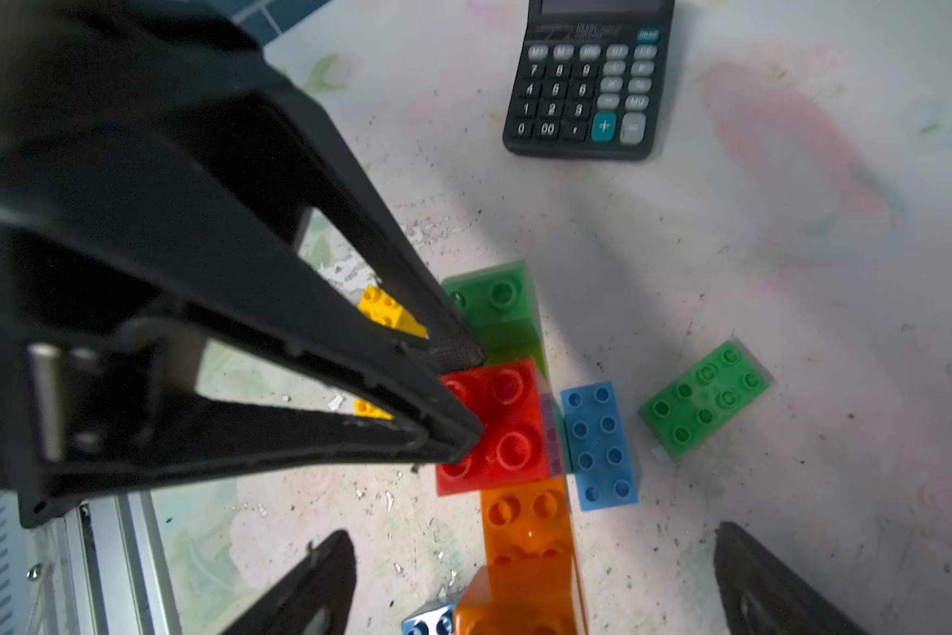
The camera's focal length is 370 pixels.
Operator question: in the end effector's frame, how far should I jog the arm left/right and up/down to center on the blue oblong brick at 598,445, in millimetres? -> right by 40, down by 57
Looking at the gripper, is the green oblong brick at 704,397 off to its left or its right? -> right
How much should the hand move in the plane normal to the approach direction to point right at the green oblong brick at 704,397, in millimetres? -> right by 100, down by 35
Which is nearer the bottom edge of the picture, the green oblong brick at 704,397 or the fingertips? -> the fingertips
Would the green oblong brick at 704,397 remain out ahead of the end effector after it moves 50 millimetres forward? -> yes
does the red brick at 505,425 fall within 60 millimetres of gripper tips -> yes
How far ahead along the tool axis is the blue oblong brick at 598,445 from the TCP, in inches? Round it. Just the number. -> 4
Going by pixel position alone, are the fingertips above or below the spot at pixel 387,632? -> above
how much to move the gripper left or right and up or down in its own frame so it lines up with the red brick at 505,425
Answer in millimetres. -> left by 6, up by 22
